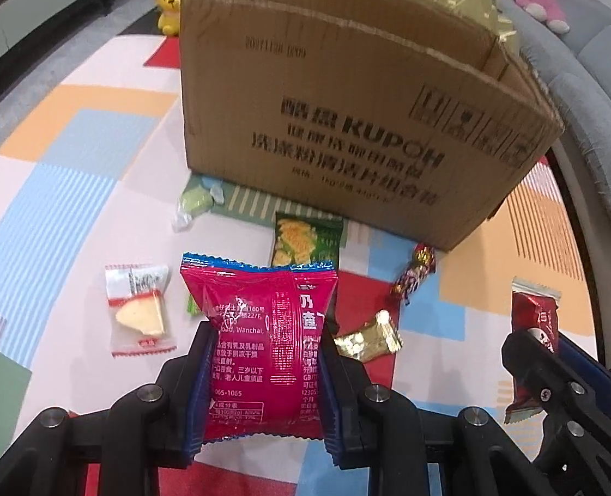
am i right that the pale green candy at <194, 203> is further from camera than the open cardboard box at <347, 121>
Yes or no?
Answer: yes
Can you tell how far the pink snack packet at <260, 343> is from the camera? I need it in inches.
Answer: 3.8 in
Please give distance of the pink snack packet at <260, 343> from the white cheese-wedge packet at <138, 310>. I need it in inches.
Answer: 5.1 in
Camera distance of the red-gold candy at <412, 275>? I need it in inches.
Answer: 9.3 in
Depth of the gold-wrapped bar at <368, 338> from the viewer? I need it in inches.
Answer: 8.5 in
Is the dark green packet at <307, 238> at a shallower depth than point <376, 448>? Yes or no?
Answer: no
